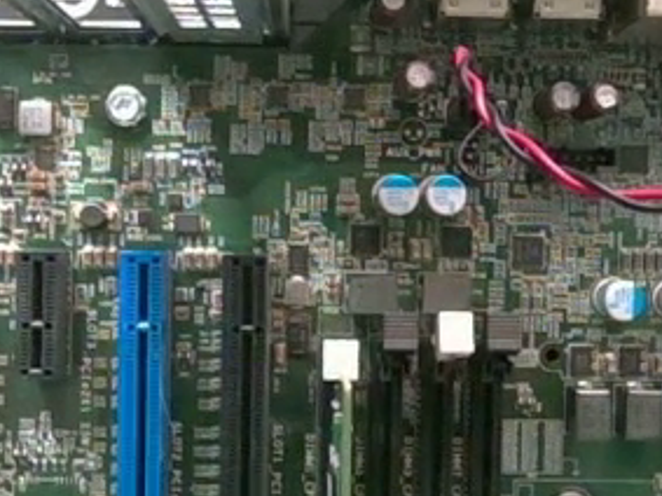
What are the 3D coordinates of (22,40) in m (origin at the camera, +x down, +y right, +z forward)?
(-0.043, -0.063, 0.186)

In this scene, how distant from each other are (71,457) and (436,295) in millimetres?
82

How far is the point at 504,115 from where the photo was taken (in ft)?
0.621

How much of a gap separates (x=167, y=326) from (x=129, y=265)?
1.4 centimetres

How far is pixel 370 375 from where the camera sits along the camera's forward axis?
0.188 m

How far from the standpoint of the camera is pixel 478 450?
190 millimetres

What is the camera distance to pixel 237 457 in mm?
187

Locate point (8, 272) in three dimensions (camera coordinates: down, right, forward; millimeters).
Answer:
(5, -67, 188)

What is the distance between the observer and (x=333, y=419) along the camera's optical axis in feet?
0.593

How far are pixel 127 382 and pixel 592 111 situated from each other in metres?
0.107

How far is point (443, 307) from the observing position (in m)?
0.184

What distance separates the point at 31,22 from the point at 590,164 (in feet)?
0.375

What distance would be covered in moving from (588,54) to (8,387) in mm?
138

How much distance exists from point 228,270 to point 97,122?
41mm

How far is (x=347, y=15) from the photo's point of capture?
0.189 m

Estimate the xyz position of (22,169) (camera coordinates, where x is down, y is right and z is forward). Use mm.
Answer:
(-16, -64, 188)

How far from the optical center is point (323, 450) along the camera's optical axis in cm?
18.3

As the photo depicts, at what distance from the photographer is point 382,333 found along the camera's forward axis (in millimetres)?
187
